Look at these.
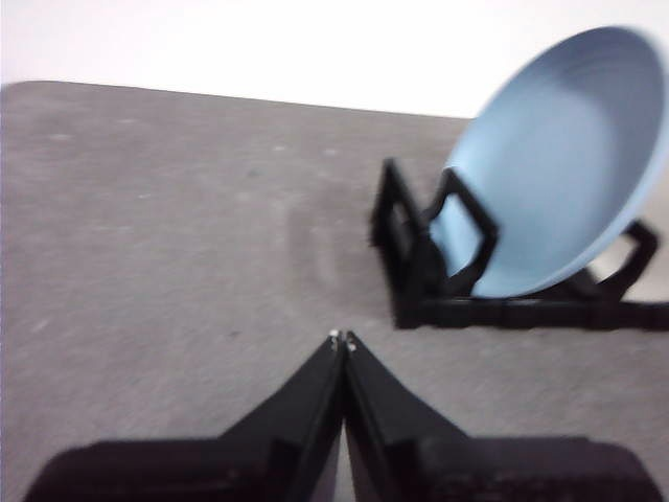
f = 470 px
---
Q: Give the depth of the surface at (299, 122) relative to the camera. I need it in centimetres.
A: about 67.0 cm
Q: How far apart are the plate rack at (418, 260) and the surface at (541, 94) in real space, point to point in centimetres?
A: about 19.5 cm
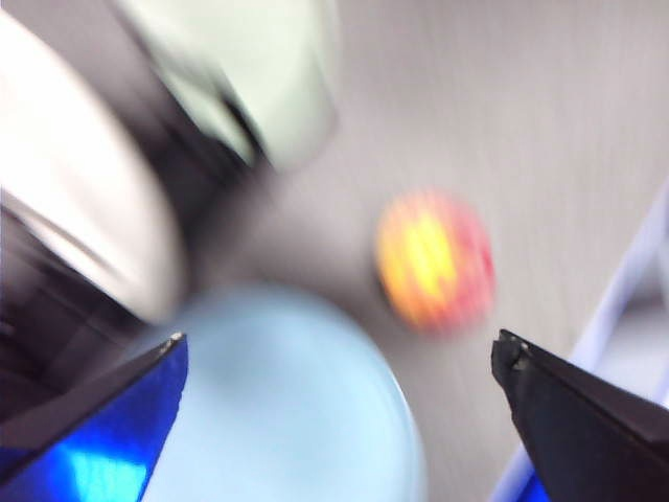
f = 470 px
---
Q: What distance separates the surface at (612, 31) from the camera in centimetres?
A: about 42.4 cm
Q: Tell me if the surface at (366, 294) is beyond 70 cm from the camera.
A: no
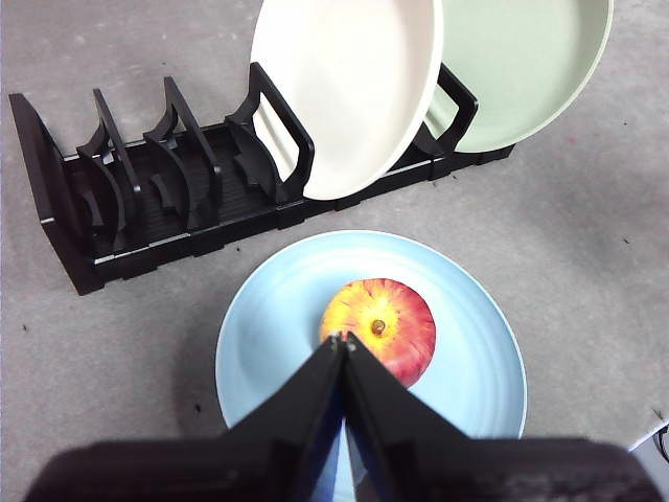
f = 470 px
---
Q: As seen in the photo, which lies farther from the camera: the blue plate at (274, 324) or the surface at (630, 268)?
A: the surface at (630, 268)
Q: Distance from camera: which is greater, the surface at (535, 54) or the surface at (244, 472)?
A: the surface at (535, 54)
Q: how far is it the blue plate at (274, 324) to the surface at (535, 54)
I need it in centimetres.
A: about 31.6 cm
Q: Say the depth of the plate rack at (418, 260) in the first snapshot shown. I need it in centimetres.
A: about 30.2 cm
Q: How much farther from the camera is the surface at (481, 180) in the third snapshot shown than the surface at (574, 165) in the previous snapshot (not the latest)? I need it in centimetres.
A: 7.1 cm
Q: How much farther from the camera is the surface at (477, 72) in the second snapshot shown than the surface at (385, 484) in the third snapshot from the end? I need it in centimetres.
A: 35.9 cm
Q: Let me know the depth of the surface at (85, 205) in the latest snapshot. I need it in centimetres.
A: about 35.1 cm
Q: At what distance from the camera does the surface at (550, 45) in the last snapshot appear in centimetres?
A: about 40.3 cm
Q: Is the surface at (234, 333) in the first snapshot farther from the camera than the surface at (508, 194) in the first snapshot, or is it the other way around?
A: the surface at (508, 194) in the first snapshot
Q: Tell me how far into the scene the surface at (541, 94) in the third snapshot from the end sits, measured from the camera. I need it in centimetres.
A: about 38.8 cm
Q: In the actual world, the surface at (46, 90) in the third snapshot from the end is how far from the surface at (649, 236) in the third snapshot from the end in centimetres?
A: about 72.2 cm
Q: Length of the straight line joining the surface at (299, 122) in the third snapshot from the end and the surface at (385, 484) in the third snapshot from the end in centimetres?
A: about 63.8 cm
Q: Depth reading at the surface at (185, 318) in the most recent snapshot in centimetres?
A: about 33.0 cm
